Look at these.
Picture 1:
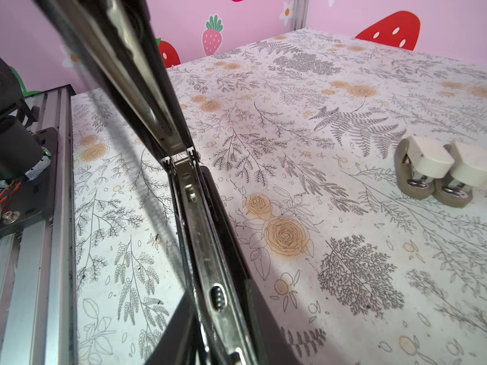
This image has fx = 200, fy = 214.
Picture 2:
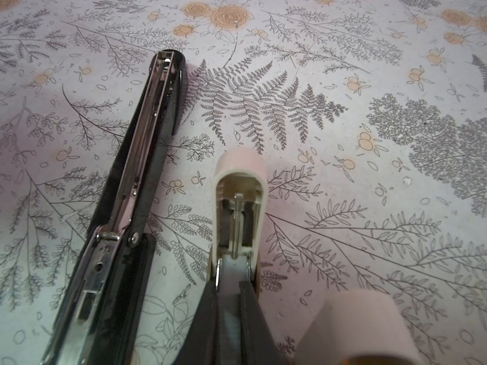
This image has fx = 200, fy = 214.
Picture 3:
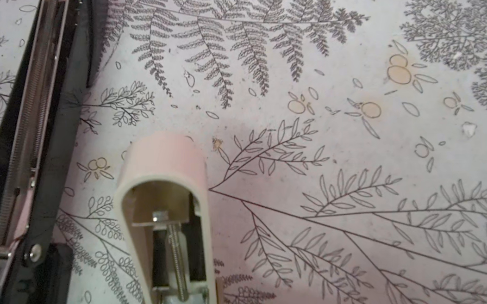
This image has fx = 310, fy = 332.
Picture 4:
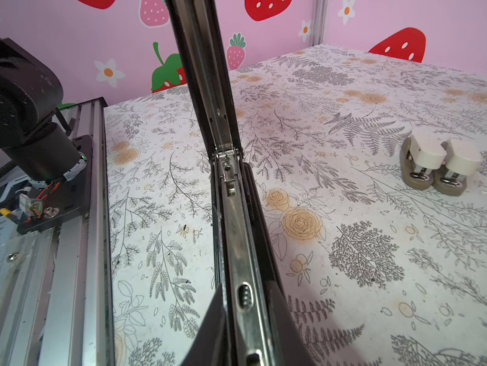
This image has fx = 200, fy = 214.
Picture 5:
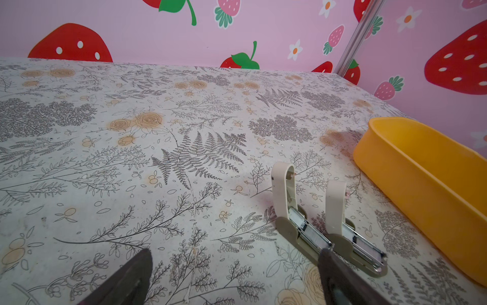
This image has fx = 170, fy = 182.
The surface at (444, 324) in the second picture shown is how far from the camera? about 4.9 inches
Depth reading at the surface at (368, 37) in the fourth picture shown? about 23.3 inches
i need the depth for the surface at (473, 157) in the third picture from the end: about 6.0 inches
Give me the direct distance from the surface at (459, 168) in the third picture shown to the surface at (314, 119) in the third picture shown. about 2.5 inches
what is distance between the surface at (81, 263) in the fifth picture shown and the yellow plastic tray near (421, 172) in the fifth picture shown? about 14.7 inches
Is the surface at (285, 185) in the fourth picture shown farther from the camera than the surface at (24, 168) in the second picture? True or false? true
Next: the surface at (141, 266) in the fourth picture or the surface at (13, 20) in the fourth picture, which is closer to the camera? the surface at (141, 266) in the fourth picture
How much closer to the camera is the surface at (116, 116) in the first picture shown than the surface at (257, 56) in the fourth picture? 12.7 inches
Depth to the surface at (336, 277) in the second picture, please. about 5.1 inches
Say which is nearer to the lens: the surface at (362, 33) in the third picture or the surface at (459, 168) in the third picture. the surface at (459, 168) in the third picture
